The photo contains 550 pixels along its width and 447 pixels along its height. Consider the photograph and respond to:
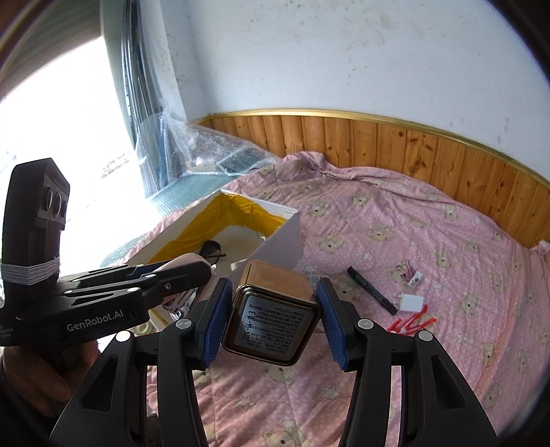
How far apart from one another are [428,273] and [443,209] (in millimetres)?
232

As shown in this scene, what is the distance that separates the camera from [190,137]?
2.893ft

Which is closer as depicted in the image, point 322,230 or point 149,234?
point 322,230

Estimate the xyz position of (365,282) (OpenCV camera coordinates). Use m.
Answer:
(0.176, 0.104, 0.364)

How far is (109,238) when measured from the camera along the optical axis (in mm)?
661

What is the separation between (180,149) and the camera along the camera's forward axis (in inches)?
36.68

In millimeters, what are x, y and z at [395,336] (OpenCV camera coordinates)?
(52, 46, 70)

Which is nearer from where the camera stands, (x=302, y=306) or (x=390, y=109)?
(x=302, y=306)

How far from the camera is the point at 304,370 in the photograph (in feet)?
0.89

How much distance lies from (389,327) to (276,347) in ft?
0.98

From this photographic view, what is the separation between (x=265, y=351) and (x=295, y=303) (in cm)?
3.3

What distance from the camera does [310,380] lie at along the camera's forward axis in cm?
25.7

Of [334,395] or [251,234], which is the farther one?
[251,234]

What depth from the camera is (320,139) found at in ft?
2.21

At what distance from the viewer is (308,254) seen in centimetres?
46.0

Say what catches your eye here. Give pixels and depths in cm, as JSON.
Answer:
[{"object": "black marker", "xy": [371, 291], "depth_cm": 35.0}, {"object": "gold tin", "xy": [272, 320], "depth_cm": 9.9}]

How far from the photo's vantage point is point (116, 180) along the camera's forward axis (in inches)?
51.16

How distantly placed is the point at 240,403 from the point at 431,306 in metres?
0.37
